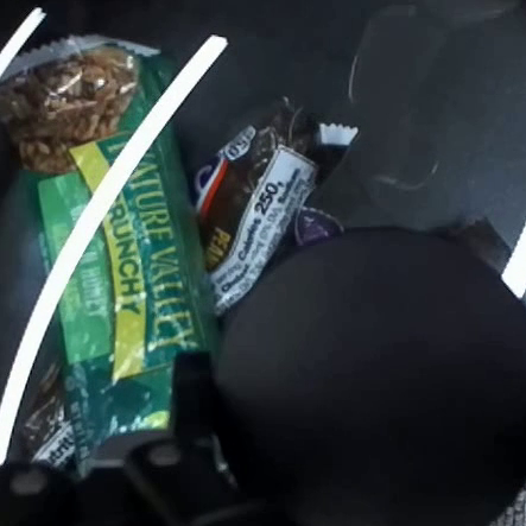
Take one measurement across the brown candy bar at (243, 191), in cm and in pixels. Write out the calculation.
Real span ≈ 3.0 cm
Endpoints: (206, 166), (291, 224)
Apparent span = √((291 − 206)² + (224 − 166)²) = 103 px
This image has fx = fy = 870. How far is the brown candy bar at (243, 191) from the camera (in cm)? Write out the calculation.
Distance from the camera = focal length × real span / apparent span = 870 × 3.0 / 103 = 25.3 cm
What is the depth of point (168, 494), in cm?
11.3
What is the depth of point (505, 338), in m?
0.145
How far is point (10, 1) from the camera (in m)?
0.235
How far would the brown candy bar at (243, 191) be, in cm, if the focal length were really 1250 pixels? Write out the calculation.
Distance from the camera = focal length × real span / apparent span = 1250 × 3.0 / 103 = 36.4 cm
